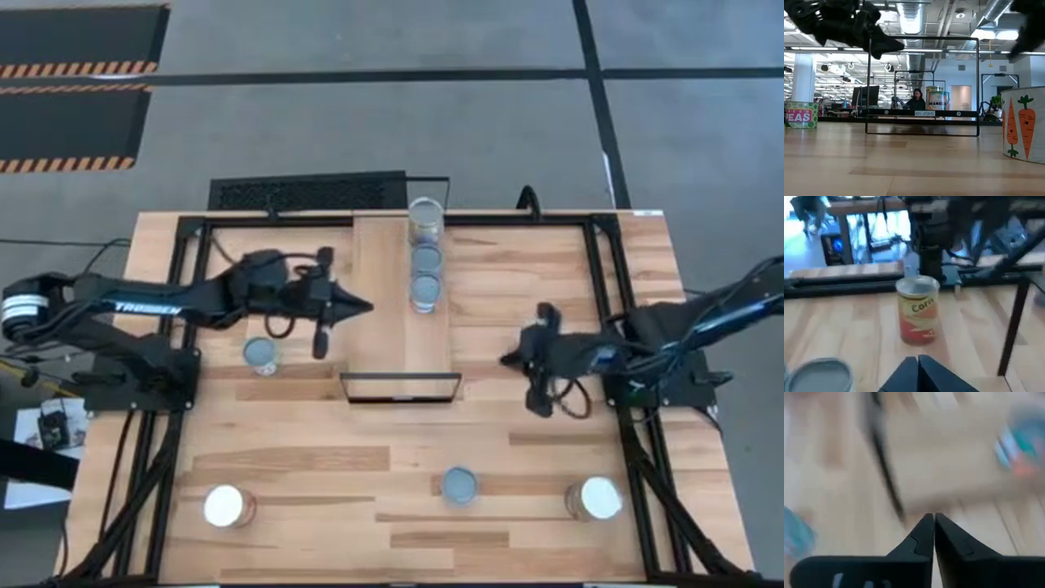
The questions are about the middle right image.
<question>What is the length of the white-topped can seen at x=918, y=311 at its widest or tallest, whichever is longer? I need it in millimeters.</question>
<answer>around 111 mm</answer>
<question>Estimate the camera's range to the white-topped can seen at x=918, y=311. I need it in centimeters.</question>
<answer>around 39.7 cm</answer>
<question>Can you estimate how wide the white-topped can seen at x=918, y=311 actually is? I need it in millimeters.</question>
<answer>around 59 mm</answer>
